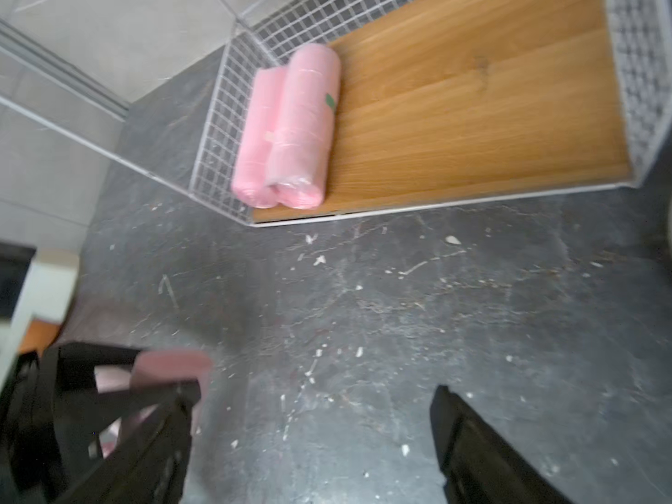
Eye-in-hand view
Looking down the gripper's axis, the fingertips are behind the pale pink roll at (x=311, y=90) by 0.224 metres.
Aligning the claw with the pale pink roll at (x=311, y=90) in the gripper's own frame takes 0.008 metres left and 0.070 metres up.
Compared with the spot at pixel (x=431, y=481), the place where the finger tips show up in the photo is higher.
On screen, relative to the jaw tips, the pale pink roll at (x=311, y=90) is higher.
